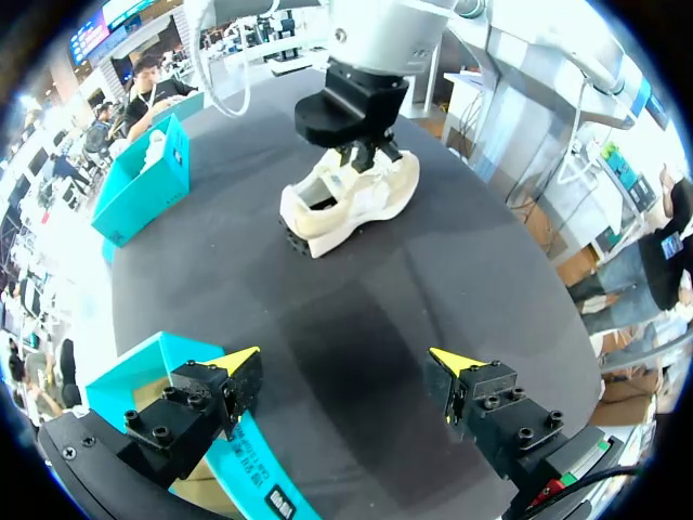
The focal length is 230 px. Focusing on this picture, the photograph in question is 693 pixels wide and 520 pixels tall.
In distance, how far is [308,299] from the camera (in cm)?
35.3

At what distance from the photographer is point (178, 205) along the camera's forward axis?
0.465 metres

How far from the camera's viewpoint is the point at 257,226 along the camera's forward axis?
41.6 centimetres

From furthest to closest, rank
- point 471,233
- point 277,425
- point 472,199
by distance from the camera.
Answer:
1. point 472,199
2. point 471,233
3. point 277,425

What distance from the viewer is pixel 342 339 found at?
1.067ft

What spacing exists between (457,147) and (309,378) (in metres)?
1.440

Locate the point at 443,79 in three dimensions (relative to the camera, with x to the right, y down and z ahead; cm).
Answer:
(94.4, -177.5, 149.6)

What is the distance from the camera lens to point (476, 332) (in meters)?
0.315

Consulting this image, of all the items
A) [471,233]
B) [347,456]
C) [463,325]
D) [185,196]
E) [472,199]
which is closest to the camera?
[347,456]

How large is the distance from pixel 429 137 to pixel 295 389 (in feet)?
2.118

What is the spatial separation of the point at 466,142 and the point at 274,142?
1.093 metres

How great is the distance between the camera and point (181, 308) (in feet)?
1.156

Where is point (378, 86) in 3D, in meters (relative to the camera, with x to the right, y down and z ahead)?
(0.031, -0.165, 0.162)

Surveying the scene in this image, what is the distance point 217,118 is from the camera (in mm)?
658

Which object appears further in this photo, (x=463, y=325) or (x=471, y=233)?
(x=471, y=233)

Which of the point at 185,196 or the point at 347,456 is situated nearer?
the point at 347,456

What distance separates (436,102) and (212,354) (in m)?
2.656

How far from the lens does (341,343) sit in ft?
1.059

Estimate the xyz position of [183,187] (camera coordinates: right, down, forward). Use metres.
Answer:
(-0.411, -0.198, 0.456)

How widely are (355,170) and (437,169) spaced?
26.7 cm

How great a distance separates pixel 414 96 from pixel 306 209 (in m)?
2.275

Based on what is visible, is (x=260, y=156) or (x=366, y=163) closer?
(x=366, y=163)

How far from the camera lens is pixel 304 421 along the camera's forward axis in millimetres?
274
